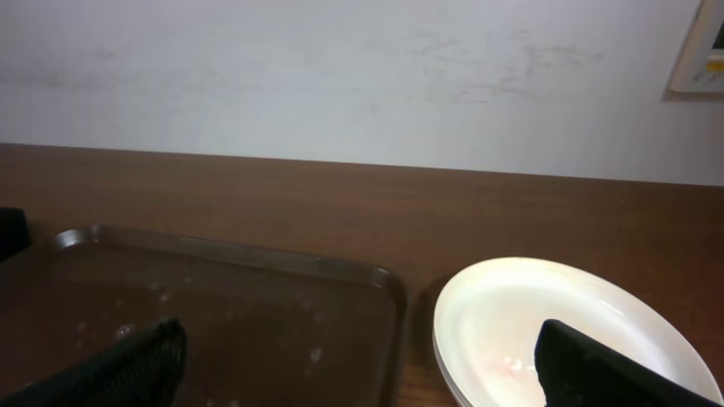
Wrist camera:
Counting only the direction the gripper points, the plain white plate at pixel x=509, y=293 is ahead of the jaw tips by 20.5cm.
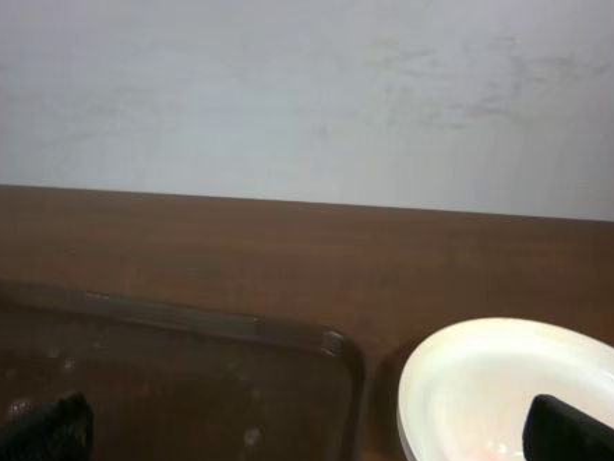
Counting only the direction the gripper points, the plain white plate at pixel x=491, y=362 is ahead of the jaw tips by 20.5cm.
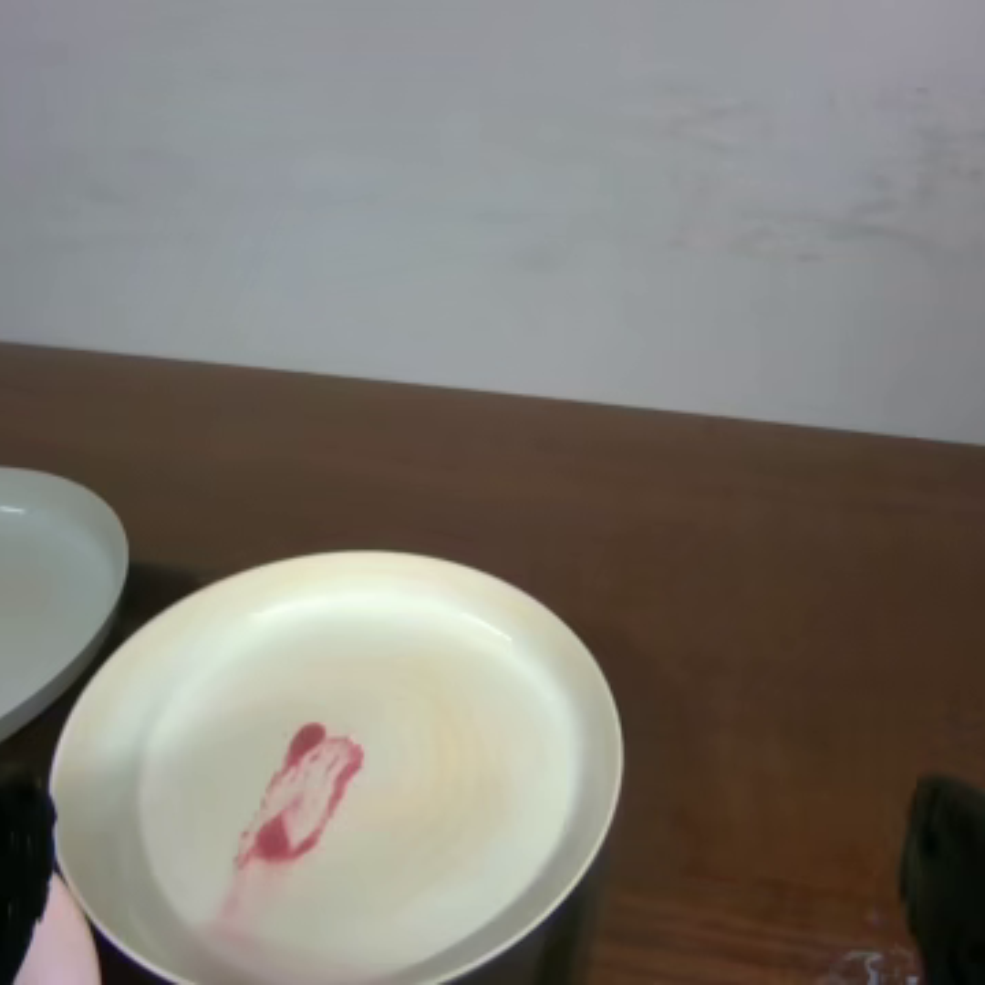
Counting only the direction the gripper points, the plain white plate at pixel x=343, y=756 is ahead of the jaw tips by 17.4cm.
